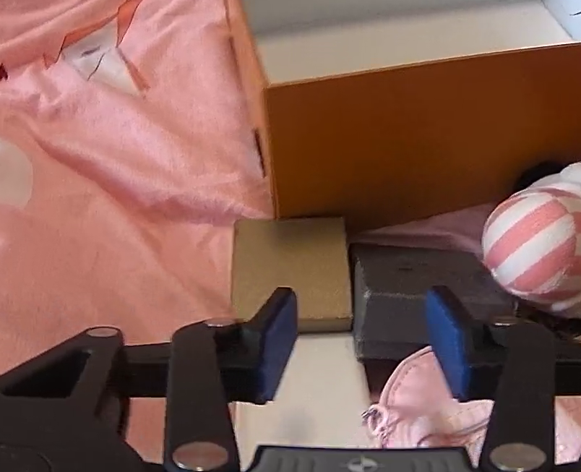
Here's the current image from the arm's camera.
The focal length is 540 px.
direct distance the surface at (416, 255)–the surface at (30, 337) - 20 cm.
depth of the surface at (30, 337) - 21 cm.
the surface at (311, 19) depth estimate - 43 cm.
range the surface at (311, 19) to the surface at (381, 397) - 33 cm.
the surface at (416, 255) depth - 28 cm.
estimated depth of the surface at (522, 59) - 22 cm.
